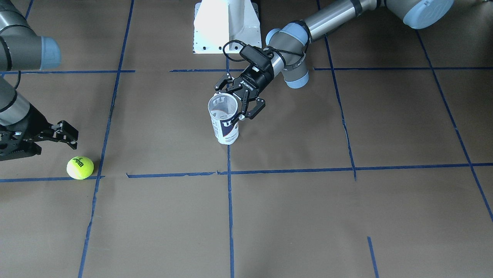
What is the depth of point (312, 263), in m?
0.739
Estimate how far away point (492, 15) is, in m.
1.192
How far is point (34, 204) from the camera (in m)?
0.771
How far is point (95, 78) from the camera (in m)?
0.957
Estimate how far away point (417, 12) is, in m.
0.709
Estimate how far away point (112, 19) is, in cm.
107.3
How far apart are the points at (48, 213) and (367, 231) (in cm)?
92.3
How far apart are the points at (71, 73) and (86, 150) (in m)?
0.321
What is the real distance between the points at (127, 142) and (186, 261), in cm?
41.4
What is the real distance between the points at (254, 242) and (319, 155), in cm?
34.7
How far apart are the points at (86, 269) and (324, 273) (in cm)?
64.0
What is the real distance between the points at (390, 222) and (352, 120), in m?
0.347
